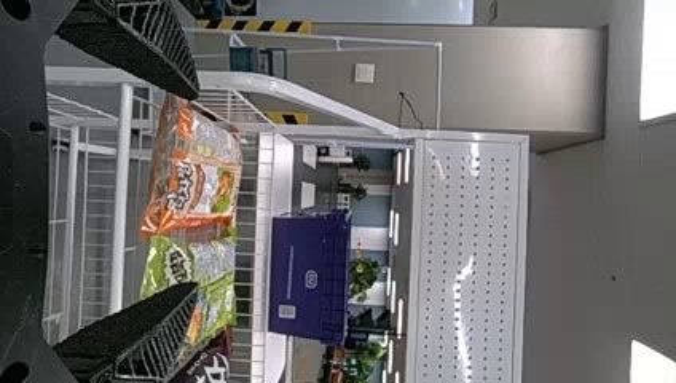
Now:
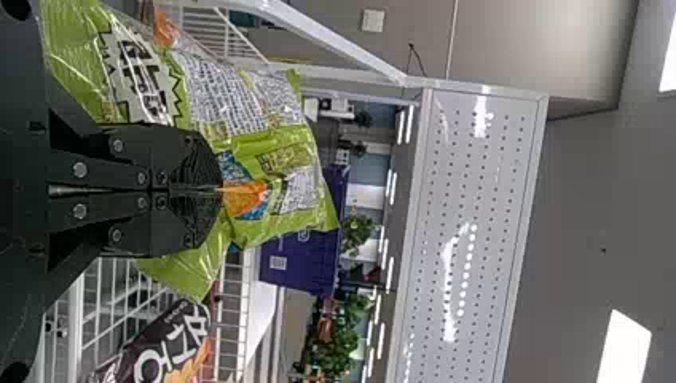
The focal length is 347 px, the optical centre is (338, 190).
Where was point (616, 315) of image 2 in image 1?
[637, 346]
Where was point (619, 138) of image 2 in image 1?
[610, 166]
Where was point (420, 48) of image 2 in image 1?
[410, 95]
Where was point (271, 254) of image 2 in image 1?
[280, 303]
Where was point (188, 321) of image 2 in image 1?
[209, 372]
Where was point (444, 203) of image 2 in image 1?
[444, 242]
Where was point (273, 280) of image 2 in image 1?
[282, 330]
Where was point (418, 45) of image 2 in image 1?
[408, 92]
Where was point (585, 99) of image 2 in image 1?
[572, 132]
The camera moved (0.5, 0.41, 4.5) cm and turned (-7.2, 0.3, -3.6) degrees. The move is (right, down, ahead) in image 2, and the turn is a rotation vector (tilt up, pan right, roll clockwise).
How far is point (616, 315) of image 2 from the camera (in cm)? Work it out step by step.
Same point in image 1: (637, 346)
Lens distortion: small
With the camera's turn undone = (637, 346) rotated by (7.2, -0.3, 3.6) degrees = (611, 313)
Parallax in x = 611 - 616 = -5 px, too small to triangulate
Depth by eye ≈ 188.0 cm
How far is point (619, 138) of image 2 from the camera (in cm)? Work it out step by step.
Same point in image 1: (610, 166)
Lens distortion: small
With the camera's turn undone = (610, 166) rotated by (7.2, -0.3, 3.6) degrees = (613, 139)
Parallax in x = 613 - 619 = -6 px, too small to triangulate
Depth by eye ≈ 203.5 cm
